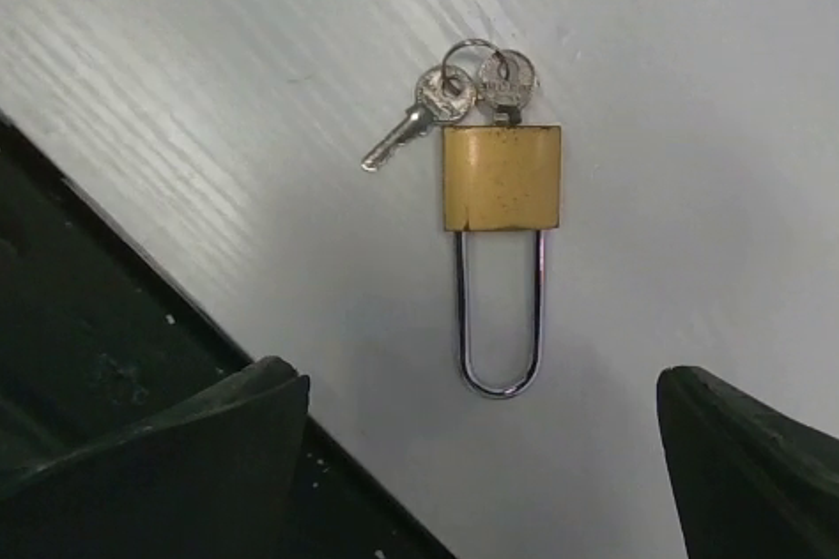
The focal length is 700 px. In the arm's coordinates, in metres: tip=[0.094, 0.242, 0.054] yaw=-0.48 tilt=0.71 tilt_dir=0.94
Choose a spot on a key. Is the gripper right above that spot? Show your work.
Key: pixel (443, 99)
Going straight down, the gripper lands at: (463, 339)
Gap right in the picture ≈ -0.005 m
Gap up in the picture ≈ 0.063 m
Picture right, in the arm's axes = (cos(yaw), sin(yaw)) = (cos(-0.48), sin(-0.48)) = (0.887, -0.462)
Picture up, in the arm's axes = (-sin(yaw), cos(yaw)) = (0.462, 0.887)
Move = gap right × picture right + gap up × picture up = -0.005 × (0.887, -0.462) + 0.063 × (0.462, 0.887) = (0.025, 0.058) m
New position = tip + move = (0.094, 0.242) + (0.025, 0.058) = (0.119, 0.300) m
Distance to move = √(0.025² + 0.058²) = 0.063 m
Lined up (within 0.02 m)? 0.063 ≥ 0.02, so no
